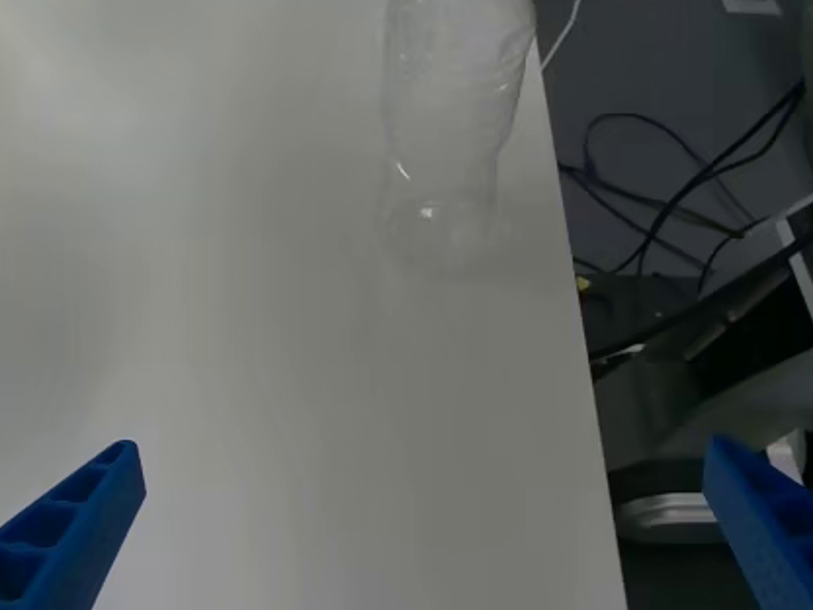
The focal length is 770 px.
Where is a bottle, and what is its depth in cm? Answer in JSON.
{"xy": [460, 36], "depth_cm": 30.9}
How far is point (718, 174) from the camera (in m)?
1.53
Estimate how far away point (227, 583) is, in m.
0.33
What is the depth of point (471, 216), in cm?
42.2
